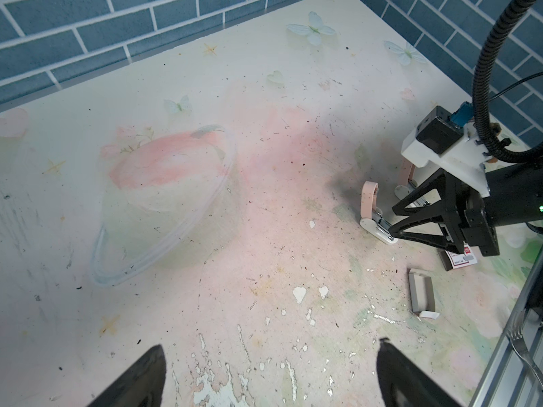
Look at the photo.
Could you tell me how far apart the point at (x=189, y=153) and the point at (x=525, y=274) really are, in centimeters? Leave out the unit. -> 59.7
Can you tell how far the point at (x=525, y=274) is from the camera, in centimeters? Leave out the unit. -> 38.9
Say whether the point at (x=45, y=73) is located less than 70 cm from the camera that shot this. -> yes
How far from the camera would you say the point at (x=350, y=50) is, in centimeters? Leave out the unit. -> 55.3
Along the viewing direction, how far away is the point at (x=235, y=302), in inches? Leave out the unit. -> 11.2
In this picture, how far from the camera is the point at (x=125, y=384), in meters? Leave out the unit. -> 0.067
